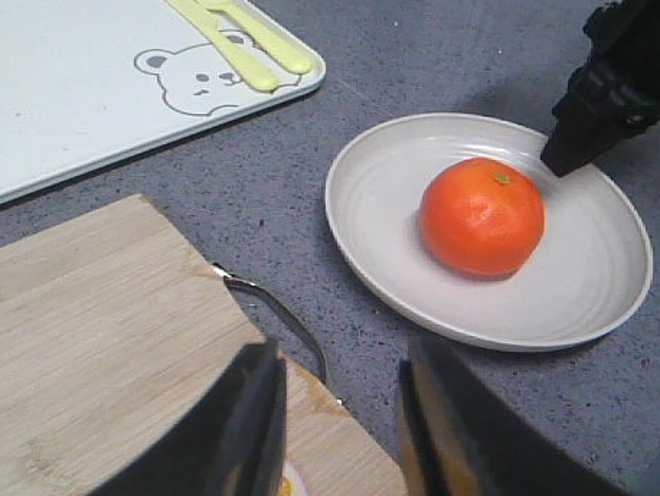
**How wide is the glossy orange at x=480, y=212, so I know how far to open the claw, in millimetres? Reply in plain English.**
The span of the glossy orange at x=480, y=212 from edge to edge is 72 mm.

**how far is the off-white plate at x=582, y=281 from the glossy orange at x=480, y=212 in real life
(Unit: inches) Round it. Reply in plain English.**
The estimated distance from the off-white plate at x=582, y=281 to the glossy orange at x=480, y=212 is 4 in.

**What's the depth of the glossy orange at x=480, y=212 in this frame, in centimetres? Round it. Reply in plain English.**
The depth of the glossy orange at x=480, y=212 is 39 cm.

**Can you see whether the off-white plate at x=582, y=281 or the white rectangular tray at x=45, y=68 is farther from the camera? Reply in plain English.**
Of the two, the off-white plate at x=582, y=281 and the white rectangular tray at x=45, y=68, the farther is the white rectangular tray.

